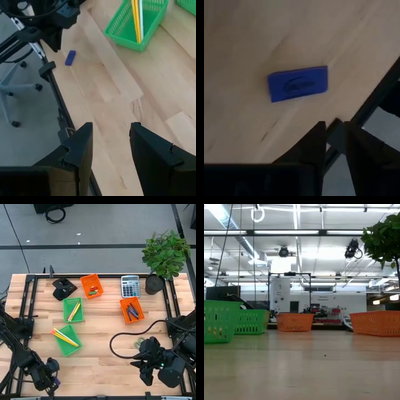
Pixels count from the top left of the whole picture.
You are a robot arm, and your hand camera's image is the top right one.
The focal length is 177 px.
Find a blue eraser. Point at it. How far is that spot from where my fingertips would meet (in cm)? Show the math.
Where the fingertips would meet: pixel (337, 130), depth ≈ 11.0 cm
Blue eraser: pixel (298, 83), depth ≈ 13.6 cm
Forward = object depth − fingertip depth = 13.6 − 11.0 = 2.6 cm
Right of the fingertips ≈ -2.8 cm
Down from the fingertips ≈ -3.1 cm
Straight-line distance = √(forward² + right² + down²) = √(2.6² + (-2.8)² + (-3.1)²) = 4.9 cm
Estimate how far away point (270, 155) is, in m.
0.157
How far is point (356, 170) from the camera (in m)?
0.081
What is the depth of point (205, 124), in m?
0.122
